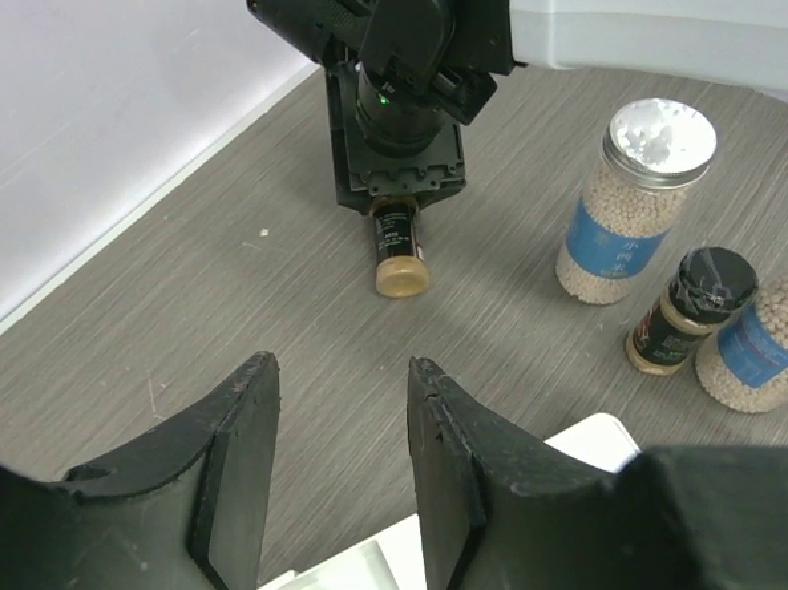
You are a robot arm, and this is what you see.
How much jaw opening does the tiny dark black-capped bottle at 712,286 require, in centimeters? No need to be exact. 4
